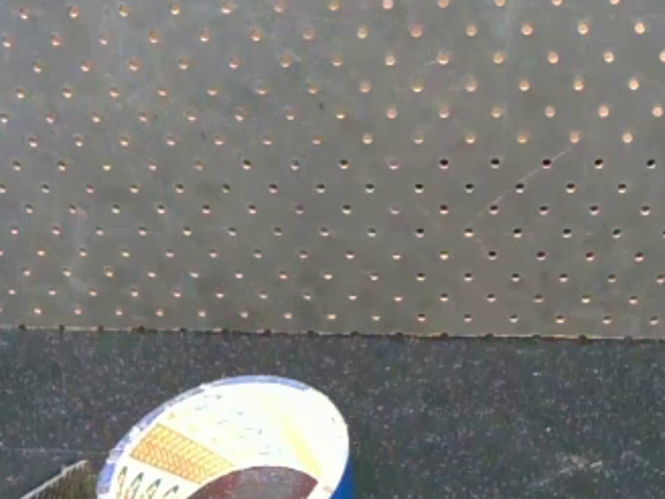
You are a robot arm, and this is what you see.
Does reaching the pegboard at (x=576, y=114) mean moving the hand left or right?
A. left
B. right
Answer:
B
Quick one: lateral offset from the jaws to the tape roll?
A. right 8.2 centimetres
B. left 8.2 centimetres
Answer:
B
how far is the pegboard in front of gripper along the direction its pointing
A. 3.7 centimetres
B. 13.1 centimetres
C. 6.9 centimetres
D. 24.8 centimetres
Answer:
D
